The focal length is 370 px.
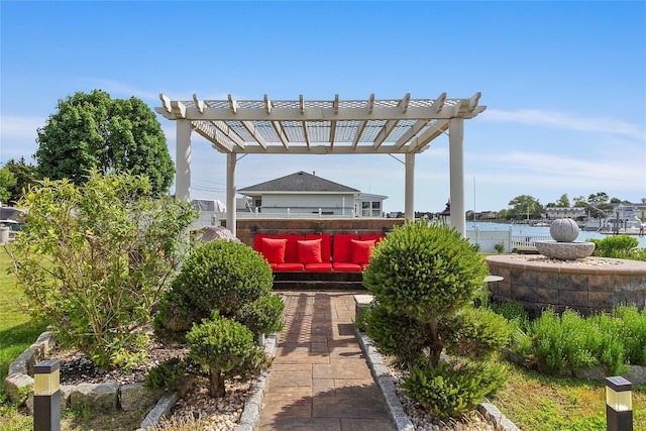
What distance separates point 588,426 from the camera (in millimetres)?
2523

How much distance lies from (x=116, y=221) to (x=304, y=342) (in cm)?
245

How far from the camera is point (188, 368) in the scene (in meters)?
2.94

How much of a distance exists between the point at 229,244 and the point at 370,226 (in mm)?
5417

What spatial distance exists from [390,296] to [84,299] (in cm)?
248

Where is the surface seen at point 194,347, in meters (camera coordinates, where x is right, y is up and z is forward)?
(-0.89, -0.91, 2.55)

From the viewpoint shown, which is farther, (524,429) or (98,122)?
(98,122)

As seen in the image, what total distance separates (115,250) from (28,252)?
0.74 m

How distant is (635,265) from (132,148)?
1958cm

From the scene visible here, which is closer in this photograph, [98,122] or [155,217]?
[155,217]

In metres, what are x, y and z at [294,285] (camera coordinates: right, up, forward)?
(-0.58, -1.42, 7.54)

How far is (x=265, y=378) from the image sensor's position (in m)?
3.22

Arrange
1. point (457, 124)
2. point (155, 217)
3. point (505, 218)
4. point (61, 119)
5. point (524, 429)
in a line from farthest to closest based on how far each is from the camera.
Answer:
1. point (505, 218)
2. point (61, 119)
3. point (457, 124)
4. point (155, 217)
5. point (524, 429)

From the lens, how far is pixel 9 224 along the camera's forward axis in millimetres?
19922

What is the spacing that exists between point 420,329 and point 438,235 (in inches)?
28.6

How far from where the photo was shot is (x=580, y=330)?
11.6ft

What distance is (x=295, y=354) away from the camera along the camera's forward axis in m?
3.96

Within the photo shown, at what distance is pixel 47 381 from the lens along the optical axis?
1936 mm

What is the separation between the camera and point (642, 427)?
261 centimetres

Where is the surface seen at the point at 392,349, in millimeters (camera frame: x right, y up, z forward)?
(508, -986, 2723)

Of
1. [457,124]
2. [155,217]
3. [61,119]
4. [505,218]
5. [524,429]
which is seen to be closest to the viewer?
[524,429]

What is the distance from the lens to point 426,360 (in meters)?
2.86

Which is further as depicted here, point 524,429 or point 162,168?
point 162,168
